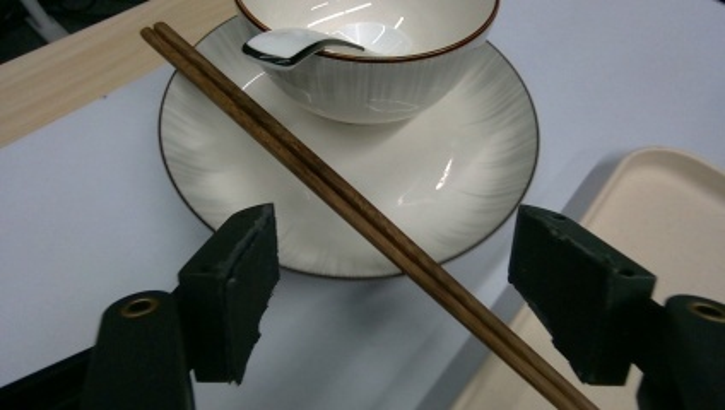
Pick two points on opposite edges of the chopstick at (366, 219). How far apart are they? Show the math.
Actual size ~ 1.1 cm
Endpoints: (358, 229), (376, 209)
Apparent size = sqrt((376 - 358)**2 + (229 - 209)**2) = 27 px
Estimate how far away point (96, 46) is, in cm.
25.9
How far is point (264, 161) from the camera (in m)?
0.189
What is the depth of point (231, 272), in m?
0.068
